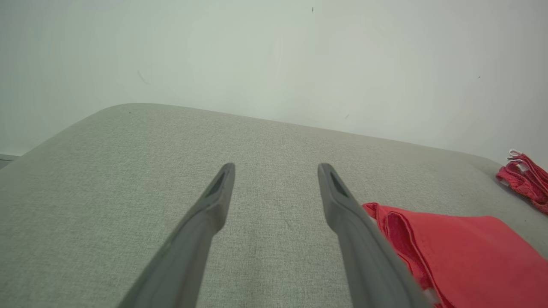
- what depth is the point at 257,159 at
- 0.301 metres
- Assess if the point at 52,274 is at a larger distance from the camera than the point at 222,208.
- yes
- What's the depth to the point at 306,173?
- 0.292 metres
- Which sits closer to the camera, the point at 73,282 or the point at 287,120, in this frame?
- the point at 73,282
- How far does the point at 324,86 lie from the point of view of this shot?
- 0.566 metres
- The point at 73,282 from the point at 324,86, distance?
- 0.593 metres
